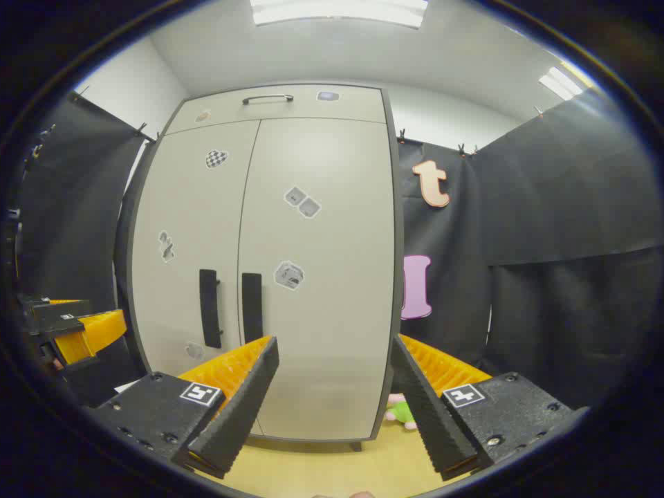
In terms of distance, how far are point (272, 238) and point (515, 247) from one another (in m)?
0.840

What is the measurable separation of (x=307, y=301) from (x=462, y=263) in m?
0.713

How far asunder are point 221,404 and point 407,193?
889 mm

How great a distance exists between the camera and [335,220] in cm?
34.5

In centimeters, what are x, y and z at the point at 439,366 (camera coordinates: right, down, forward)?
(6.2, 7.6, 10.0)

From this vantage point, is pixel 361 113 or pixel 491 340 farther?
pixel 491 340

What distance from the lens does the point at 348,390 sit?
32.1cm

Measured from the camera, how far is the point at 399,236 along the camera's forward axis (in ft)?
1.106

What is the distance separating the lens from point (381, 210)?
34.5 cm

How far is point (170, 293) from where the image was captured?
35.6cm

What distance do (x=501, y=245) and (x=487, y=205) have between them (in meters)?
0.211

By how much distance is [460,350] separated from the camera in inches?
29.19

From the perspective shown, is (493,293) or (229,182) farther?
(493,293)

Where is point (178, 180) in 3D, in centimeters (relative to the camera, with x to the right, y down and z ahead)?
(-32.8, -16.8, 37.1)

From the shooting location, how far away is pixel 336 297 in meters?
0.334

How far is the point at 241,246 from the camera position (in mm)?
343

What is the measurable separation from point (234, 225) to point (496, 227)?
91.9 centimetres

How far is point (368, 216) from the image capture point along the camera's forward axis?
34.5 centimetres

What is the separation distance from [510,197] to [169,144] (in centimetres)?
113.2

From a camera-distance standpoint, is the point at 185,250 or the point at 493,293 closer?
the point at 185,250

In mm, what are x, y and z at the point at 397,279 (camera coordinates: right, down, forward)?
(102, 53, 332)
